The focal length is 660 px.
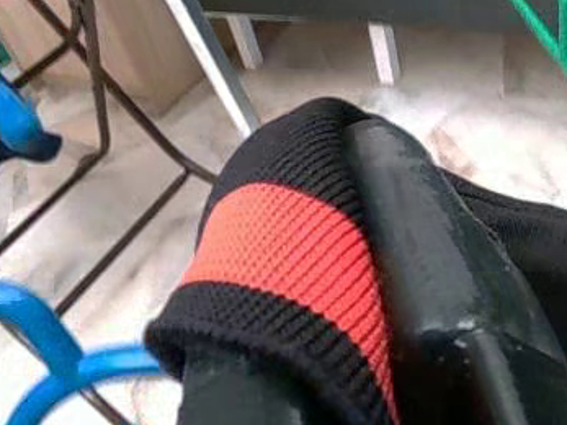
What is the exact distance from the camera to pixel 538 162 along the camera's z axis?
127.4 cm

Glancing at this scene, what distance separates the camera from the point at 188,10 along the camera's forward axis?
669 millimetres

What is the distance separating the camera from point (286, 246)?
2.51 inches

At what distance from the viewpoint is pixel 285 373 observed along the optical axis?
0.232 feet

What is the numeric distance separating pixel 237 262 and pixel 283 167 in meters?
0.013

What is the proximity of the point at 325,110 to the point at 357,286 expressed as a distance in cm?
2.9

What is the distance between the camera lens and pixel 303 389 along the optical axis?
71 millimetres

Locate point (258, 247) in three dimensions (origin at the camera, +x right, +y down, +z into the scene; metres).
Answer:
(-0.002, 0.003, 0.064)

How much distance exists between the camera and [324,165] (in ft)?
0.240

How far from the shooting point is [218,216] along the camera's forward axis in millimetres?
70

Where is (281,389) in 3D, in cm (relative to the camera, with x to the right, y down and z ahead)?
(0.0, 1.9, 7.1)

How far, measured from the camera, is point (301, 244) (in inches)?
2.52

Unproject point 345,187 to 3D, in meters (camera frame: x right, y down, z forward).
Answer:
(0.007, -0.003, 0.072)

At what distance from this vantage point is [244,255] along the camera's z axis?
64 mm
